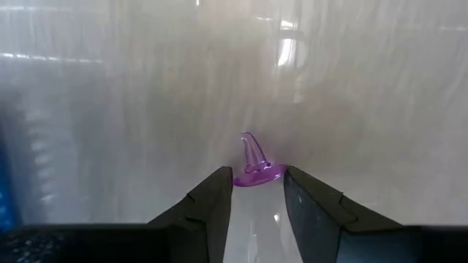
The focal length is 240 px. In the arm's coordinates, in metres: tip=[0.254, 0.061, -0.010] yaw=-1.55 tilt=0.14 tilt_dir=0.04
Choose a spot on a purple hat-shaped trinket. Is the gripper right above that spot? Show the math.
Purple hat-shaped trinket: pixel (262, 172)
Going straight down, the gripper lands at: (258, 175)
Offset right in the picture ≈ 0.002 m
Offset up in the picture ≈ 0.003 m
Picture right, in the arm's axes = (cos(yaw), sin(yaw)) = (cos(-1.55), sin(-1.55)) = (0.021, -1.000)
Picture up, in the arm's axes = (-sin(yaw), cos(yaw)) = (1.000, 0.021)
Move = offset right × picture right + offset up × picture up = 0.002 × (0.021, -1.000) + 0.003 × (1.000, 0.021) = (0.003, -0.002) m
Goal = tip + move = (0.254, 0.061) + (0.003, -0.002) = (0.257, 0.059) m
Distance to move = √(0.003² + (-0.002)²) = 0.004 m
Lined up (within 0.02 m)? 0.004 < 0.02, so yes
